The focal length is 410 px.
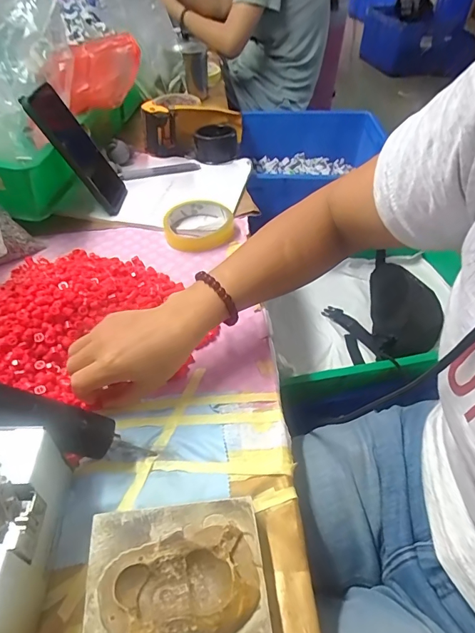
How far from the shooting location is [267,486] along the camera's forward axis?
0.331 m

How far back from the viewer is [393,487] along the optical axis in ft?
1.245

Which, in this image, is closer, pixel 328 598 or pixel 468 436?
pixel 468 436

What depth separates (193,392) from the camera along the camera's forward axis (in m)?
0.389

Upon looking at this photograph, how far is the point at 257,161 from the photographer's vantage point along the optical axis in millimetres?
1460

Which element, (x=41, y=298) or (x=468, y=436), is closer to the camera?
(x=468, y=436)

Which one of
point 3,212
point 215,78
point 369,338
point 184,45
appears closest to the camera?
point 3,212

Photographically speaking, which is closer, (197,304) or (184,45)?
(197,304)

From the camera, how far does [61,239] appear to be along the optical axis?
0.581m

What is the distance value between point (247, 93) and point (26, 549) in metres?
1.594

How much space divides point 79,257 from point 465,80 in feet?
1.449

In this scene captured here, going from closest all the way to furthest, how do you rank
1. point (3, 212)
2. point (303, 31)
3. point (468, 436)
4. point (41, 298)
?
point (468, 436), point (41, 298), point (3, 212), point (303, 31)

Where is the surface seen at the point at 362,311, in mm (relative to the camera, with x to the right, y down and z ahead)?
(285, -11, 942)

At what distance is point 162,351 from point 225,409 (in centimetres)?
8.3

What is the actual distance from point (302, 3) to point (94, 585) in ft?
5.685

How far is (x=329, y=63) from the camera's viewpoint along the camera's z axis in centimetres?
192.1

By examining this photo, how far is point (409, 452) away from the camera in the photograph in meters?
0.403

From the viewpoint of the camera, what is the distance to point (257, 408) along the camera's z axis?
15.02 inches

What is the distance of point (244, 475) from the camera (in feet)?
1.100

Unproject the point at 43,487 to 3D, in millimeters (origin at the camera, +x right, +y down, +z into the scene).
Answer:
(-141, 124, 292)

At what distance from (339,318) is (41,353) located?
649 mm

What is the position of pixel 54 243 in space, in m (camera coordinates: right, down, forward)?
(-0.253, -0.100, 0.576)

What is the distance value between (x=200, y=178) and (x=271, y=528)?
1.954ft
